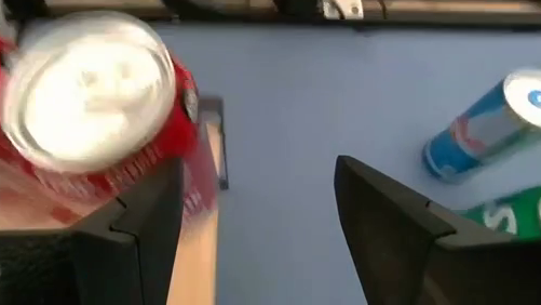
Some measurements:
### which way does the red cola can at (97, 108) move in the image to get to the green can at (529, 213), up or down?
down

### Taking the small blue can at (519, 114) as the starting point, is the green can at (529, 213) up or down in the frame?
down

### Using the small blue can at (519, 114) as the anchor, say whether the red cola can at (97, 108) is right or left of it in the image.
left

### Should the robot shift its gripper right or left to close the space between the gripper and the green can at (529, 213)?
right

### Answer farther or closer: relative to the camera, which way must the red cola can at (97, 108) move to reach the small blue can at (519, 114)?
farther

